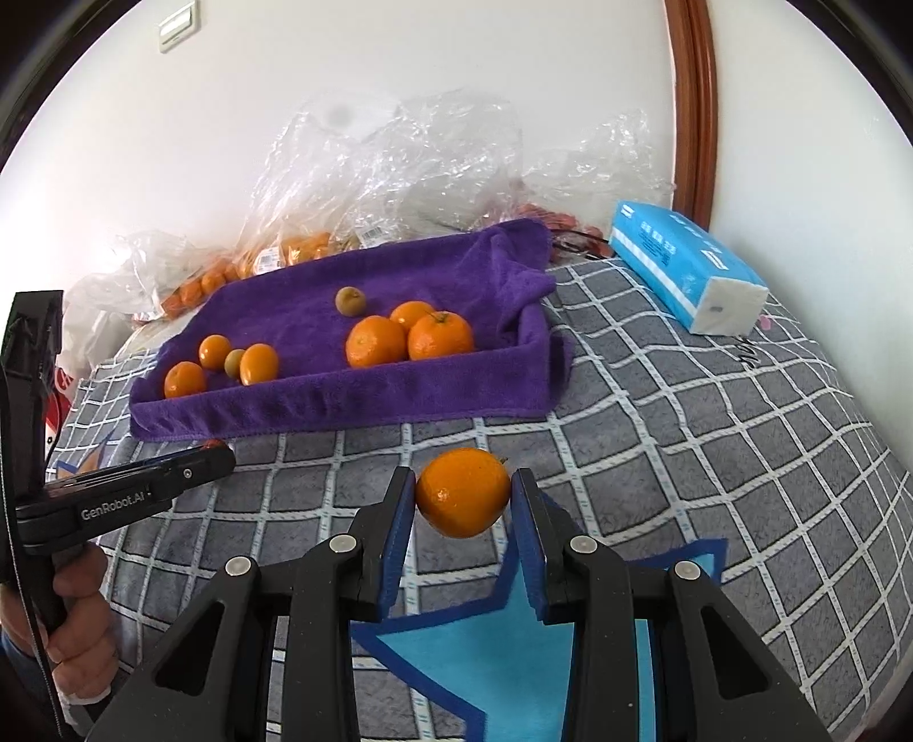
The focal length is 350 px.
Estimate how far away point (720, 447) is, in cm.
15.8
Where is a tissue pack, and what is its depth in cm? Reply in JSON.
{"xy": [685, 274], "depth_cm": 22.2}
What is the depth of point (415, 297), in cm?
29.7
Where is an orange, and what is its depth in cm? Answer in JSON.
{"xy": [463, 492], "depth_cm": 10.9}
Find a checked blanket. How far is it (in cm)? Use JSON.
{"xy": [714, 434], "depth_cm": 16.6}
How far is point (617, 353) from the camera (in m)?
0.230
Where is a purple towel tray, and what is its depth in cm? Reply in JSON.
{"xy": [343, 400], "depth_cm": 19.5}
